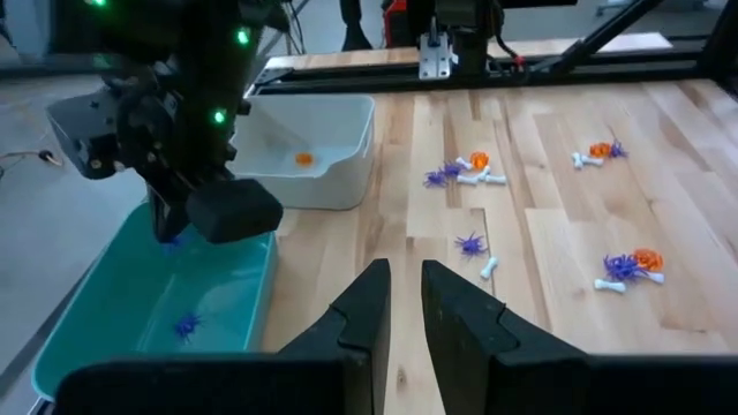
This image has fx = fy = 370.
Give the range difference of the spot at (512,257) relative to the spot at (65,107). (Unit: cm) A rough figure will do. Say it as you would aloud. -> Fifteen centimetres
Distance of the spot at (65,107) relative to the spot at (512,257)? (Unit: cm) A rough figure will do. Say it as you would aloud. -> Thirty-eight centimetres
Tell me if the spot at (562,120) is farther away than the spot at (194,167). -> Yes
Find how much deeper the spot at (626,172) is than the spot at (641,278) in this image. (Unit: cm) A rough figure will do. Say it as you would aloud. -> Ten centimetres
